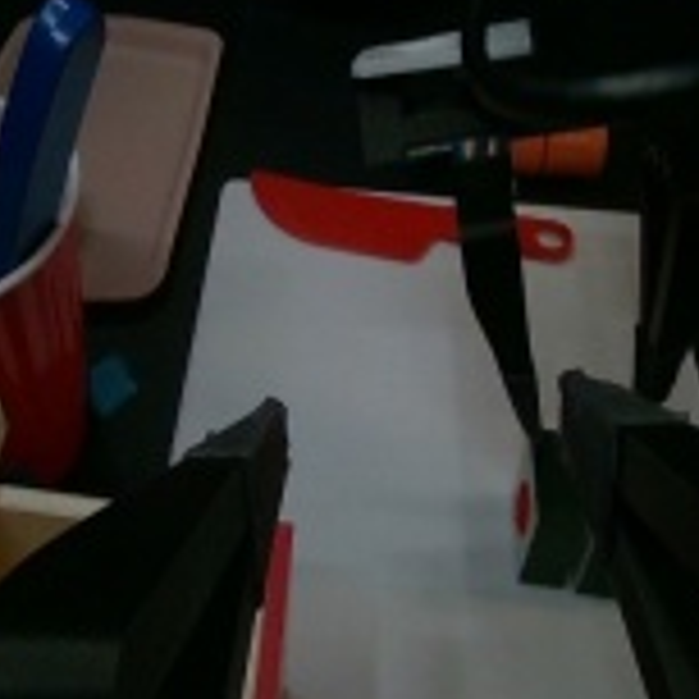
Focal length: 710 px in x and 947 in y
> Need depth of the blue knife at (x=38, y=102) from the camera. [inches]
It's 8.1 in away.
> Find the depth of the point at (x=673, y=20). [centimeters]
About 15.3 cm.
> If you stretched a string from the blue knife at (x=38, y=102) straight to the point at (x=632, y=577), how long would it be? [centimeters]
Roughly 18.3 cm.
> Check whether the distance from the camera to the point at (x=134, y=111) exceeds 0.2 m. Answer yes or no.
Yes.
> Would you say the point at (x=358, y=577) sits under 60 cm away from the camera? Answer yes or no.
Yes.
